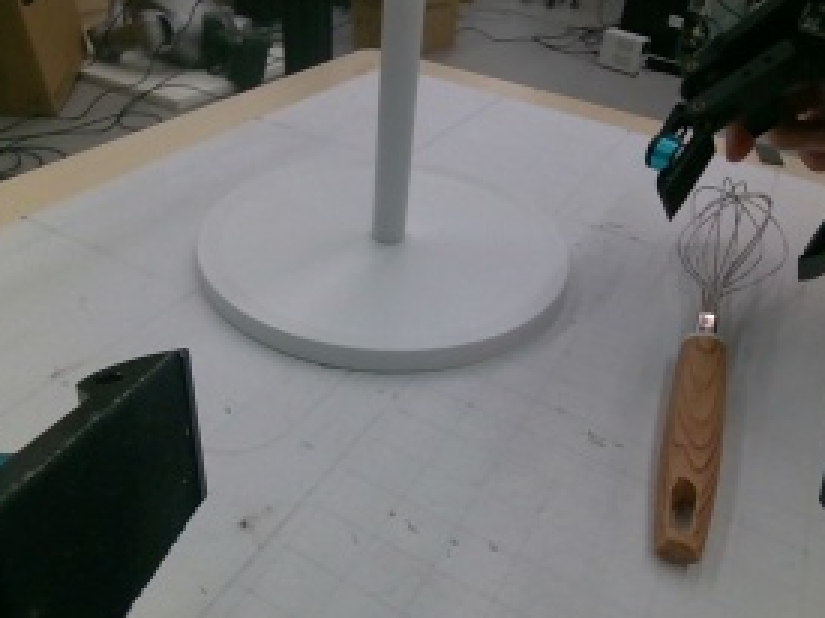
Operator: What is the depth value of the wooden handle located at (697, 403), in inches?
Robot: about 10.9 in
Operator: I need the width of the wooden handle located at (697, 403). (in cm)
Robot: about 2.3 cm
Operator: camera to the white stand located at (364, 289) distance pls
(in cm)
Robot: about 33.4 cm
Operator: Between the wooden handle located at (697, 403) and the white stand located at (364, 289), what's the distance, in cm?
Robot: about 16.8 cm
